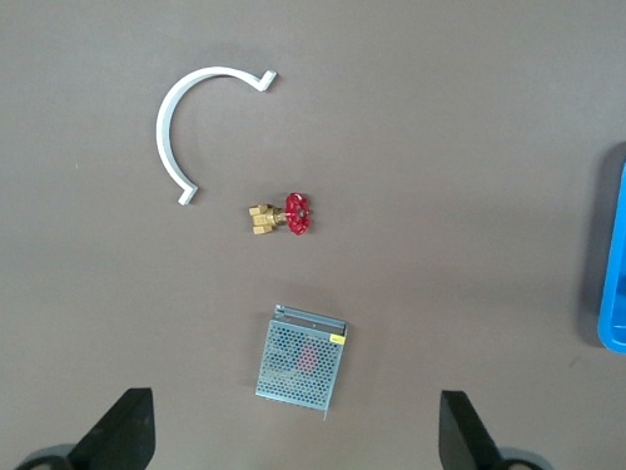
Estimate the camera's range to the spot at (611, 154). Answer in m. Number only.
0.575
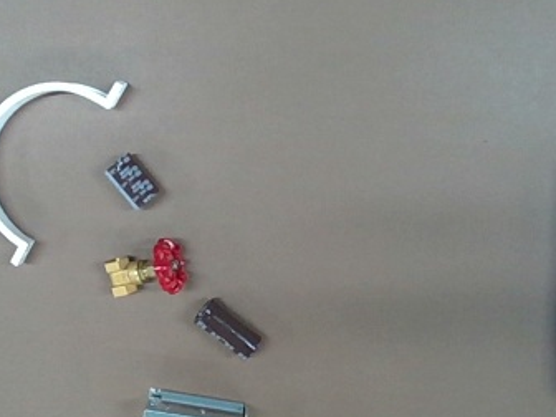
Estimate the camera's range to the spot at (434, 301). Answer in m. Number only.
0.634
